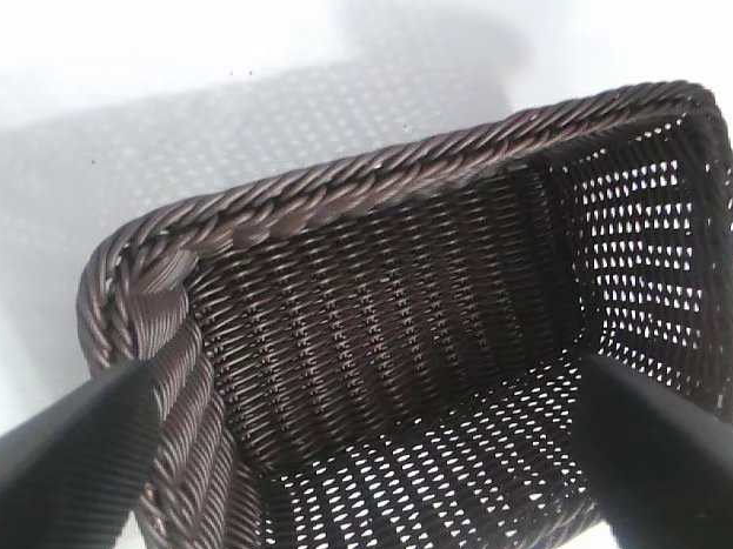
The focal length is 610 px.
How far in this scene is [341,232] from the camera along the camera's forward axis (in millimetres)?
355

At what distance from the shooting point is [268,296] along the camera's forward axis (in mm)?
351

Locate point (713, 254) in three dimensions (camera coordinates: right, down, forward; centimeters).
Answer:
(18.7, -1.1, 32.9)

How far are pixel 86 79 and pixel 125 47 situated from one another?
27 millimetres

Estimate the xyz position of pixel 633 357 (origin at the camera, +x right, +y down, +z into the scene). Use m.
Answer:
(0.169, 0.053, 0.388)

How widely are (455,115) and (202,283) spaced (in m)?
0.188

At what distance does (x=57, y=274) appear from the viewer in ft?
1.083

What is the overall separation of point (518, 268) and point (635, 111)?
13.6 centimetres

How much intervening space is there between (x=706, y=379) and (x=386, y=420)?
0.608 ft

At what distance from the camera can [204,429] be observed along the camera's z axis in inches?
12.66

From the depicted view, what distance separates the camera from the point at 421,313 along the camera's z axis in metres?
0.381

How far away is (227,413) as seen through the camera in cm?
35.3

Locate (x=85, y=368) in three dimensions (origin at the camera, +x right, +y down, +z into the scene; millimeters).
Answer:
(-155, 52, 339)

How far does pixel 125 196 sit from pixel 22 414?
0.128 metres

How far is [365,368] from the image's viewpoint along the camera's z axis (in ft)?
1.223

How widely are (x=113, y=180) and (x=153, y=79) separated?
0.060 metres

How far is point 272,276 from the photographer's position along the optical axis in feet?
1.144

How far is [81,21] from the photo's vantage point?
322 millimetres
